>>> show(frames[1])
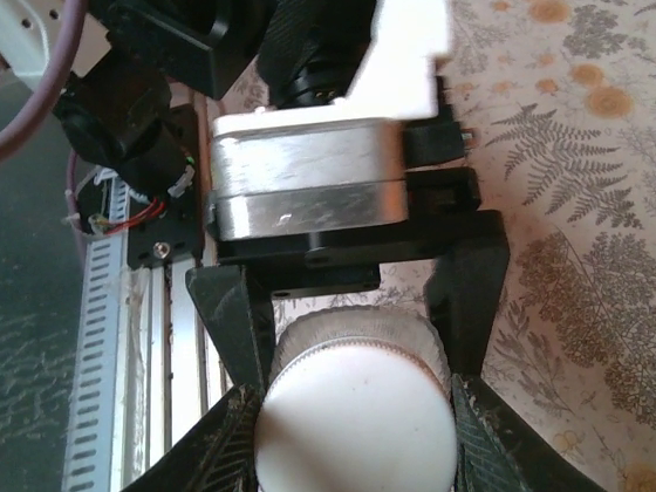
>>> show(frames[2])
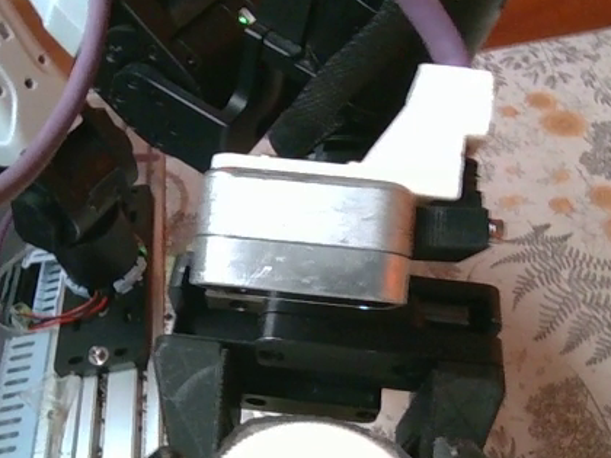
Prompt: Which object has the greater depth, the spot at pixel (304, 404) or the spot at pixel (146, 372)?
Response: The spot at pixel (146, 372)

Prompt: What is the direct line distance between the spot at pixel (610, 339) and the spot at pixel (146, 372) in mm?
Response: 338 millimeters

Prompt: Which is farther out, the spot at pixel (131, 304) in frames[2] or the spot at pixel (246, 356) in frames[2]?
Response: The spot at pixel (131, 304) in frames[2]

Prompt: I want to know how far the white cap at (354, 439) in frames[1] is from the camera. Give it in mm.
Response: 87 millimeters

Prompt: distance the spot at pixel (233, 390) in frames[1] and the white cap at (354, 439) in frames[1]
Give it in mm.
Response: 25 millimeters

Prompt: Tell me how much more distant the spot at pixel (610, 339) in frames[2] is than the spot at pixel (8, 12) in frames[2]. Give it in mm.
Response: 72 millimeters

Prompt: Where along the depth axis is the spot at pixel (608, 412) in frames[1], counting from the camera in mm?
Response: 287 millimeters

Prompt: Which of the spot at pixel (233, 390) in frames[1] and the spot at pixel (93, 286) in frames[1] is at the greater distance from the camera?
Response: The spot at pixel (93, 286) in frames[1]

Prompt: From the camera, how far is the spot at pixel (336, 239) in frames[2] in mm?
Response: 105 millimeters

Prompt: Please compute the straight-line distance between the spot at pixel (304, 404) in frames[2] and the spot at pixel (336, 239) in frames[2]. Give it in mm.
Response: 102 millimeters

